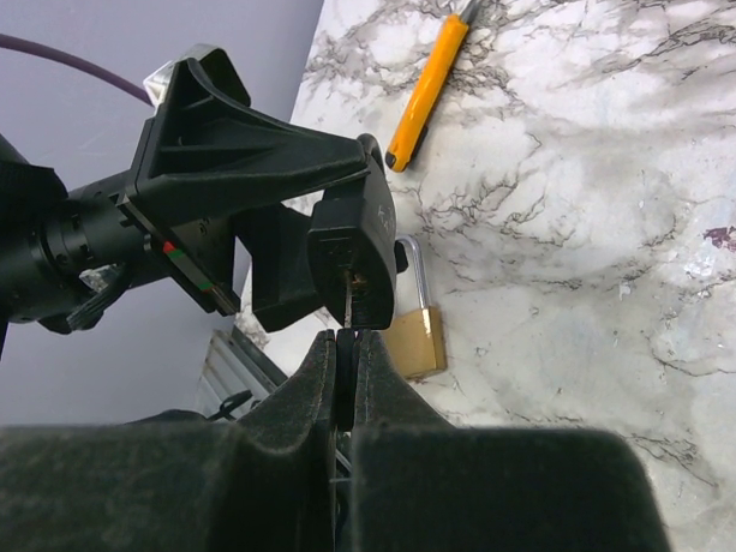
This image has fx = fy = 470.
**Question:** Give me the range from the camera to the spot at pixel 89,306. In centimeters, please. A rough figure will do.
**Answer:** 22 cm

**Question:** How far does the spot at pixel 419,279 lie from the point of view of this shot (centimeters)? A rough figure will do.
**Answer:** 35 cm

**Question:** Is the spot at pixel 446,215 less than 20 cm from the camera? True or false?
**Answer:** false

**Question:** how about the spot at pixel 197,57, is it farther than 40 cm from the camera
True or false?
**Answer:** false

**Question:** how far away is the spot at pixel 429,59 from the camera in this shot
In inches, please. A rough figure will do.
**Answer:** 15 in

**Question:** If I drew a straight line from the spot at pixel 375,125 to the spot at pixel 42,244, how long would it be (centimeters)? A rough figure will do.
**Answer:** 31 cm

